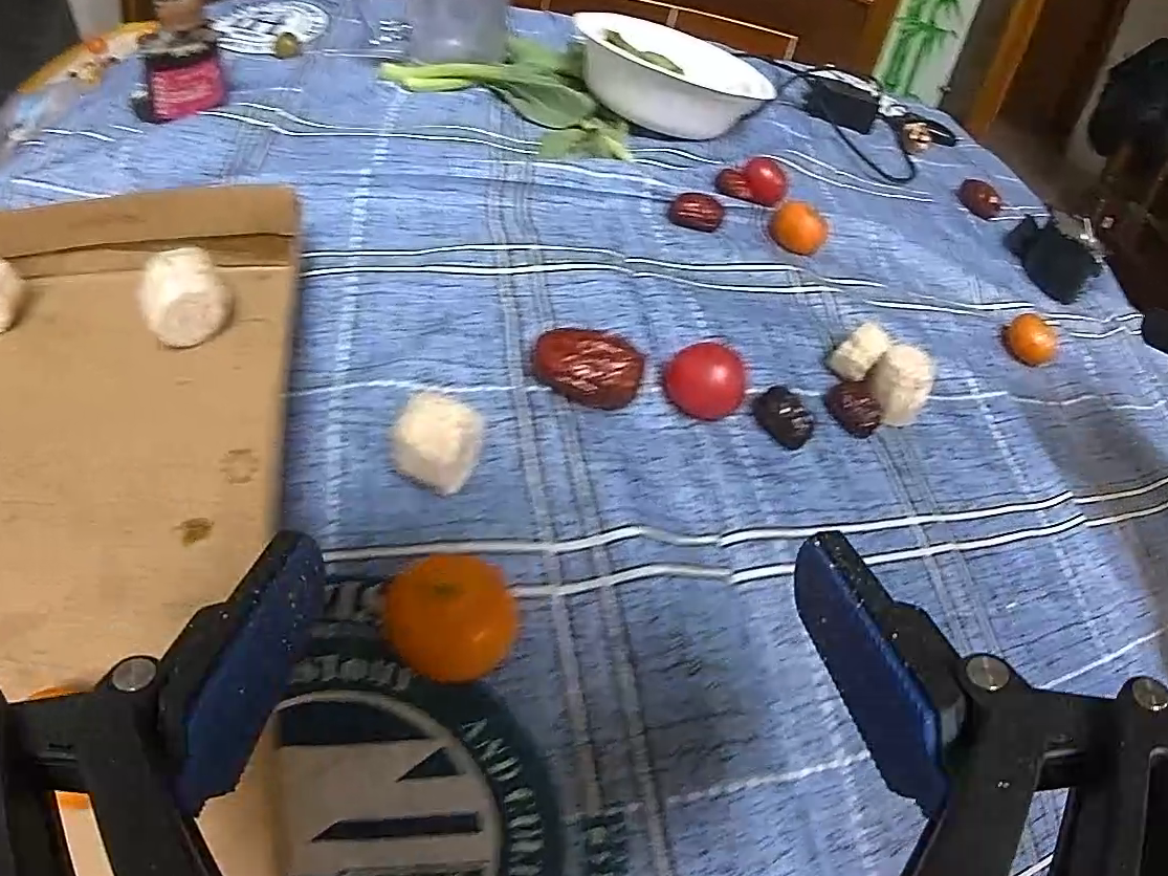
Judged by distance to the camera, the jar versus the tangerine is farther.
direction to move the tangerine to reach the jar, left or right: left
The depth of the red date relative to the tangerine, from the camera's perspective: farther.
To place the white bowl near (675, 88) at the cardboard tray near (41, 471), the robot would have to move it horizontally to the left in the image.
